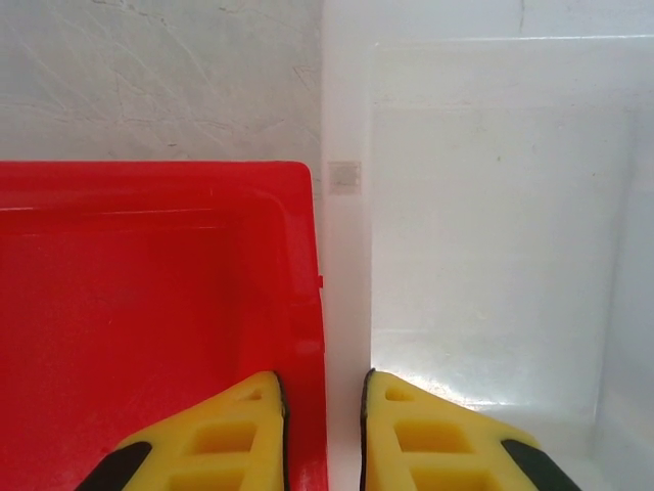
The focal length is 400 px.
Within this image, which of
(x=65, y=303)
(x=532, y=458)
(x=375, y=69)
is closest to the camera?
(x=532, y=458)

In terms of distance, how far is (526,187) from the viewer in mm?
207

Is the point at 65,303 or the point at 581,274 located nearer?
the point at 65,303

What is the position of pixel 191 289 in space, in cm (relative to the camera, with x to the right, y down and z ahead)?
(-4.9, 1.6, 15.2)

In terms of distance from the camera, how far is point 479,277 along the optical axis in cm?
19.8

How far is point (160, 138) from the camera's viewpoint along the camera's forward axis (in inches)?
5.86

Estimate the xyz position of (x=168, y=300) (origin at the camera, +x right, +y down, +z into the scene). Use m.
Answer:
(-0.058, 0.020, 0.151)

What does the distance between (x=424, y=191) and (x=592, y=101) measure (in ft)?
0.381

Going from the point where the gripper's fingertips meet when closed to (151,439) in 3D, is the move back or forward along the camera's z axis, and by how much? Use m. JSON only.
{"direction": "back", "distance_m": 0.030}

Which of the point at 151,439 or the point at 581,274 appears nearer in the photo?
the point at 151,439

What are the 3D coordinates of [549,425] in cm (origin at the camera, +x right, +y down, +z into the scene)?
(12.3, 9.6, 21.4)

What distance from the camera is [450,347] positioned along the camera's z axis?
0.630 ft

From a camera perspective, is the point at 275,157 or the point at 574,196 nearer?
the point at 275,157

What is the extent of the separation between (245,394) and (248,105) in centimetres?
11.8

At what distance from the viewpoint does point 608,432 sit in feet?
0.728

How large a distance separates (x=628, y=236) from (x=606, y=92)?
8.0 cm

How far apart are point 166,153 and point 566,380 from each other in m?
0.231

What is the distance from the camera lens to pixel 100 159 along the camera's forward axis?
0.467 ft

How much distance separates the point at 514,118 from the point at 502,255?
0.071m

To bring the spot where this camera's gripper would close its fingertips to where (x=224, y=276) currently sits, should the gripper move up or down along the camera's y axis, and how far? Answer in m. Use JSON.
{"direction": "up", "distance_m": 0.024}

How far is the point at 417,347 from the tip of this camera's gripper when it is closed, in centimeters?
10.4

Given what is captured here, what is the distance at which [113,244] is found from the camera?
5.71 inches

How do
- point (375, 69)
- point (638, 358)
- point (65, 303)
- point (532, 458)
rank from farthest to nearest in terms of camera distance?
point (638, 358), point (375, 69), point (65, 303), point (532, 458)

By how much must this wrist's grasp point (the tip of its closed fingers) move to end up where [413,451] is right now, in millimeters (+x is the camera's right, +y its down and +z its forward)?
(15, 0, -24)

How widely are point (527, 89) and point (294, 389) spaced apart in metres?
0.202

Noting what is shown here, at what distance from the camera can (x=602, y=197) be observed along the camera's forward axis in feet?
0.709

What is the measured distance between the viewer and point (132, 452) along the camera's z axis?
5.9 cm
